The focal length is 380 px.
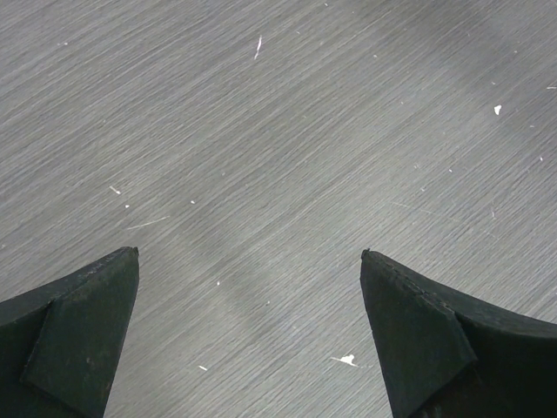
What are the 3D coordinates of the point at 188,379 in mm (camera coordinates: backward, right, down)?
(-299, -73, 138)

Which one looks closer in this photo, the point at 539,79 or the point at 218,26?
the point at 218,26

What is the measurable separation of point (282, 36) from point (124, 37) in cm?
14.7

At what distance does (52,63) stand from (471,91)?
1.296 ft

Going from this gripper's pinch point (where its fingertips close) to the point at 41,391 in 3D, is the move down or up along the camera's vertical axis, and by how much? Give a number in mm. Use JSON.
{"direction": "down", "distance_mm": 21}

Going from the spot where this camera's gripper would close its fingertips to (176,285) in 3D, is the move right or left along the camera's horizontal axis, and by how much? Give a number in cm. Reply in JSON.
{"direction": "left", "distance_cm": 7.4}

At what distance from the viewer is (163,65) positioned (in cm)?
33.8

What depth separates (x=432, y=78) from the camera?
0.375m

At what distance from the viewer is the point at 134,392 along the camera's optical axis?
0.292 meters

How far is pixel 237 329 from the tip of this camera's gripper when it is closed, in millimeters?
183

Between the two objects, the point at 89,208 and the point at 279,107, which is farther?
the point at 279,107

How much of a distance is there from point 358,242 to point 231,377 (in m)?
0.157

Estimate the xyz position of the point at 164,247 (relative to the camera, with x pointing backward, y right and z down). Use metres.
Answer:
(-0.313, -0.097, 0.033)

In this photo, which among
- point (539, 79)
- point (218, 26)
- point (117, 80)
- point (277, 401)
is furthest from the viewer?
point (539, 79)

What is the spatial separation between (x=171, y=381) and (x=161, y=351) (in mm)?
26

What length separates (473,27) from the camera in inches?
15.37

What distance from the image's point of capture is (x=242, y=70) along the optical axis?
0.348 m

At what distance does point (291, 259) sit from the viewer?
32.7 centimetres

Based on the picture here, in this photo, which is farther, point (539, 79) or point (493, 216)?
point (539, 79)

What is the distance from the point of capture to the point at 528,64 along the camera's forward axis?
15.46 inches

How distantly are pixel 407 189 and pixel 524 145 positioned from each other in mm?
129

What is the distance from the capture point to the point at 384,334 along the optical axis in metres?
0.125

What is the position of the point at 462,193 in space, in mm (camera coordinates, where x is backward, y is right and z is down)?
(-360, 170, -14)

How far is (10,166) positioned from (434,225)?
37.6cm

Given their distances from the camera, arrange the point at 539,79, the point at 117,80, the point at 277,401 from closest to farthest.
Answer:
the point at 277,401 < the point at 117,80 < the point at 539,79

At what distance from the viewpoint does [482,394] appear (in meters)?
0.073

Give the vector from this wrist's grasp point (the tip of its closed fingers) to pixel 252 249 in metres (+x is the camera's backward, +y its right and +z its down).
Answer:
(-0.175, -0.011, 0.016)
